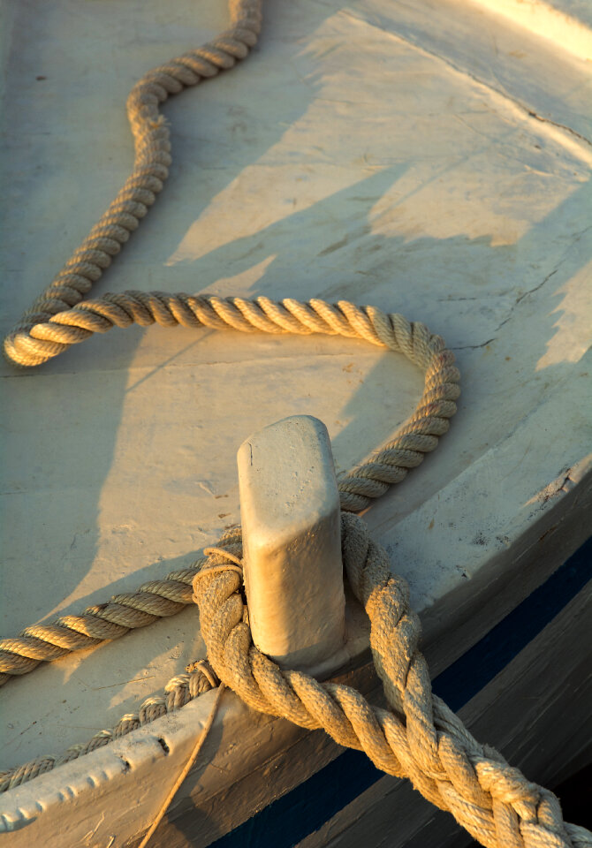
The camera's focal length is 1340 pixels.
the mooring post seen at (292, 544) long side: 210mm
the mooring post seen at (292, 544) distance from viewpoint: 1078mm
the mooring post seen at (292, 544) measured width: 81mm
